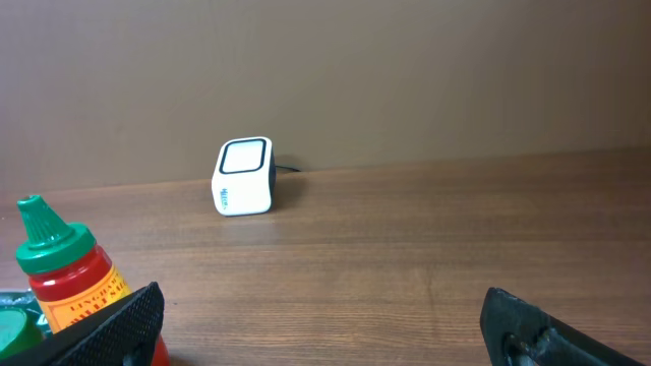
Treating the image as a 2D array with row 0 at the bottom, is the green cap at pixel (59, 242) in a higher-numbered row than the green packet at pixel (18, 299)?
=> yes
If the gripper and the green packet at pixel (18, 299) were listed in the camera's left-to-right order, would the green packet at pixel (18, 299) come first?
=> yes
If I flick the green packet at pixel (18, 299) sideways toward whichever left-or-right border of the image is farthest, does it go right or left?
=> right
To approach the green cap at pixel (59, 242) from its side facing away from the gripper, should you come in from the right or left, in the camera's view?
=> left
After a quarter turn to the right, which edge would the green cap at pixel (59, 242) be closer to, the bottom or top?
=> top
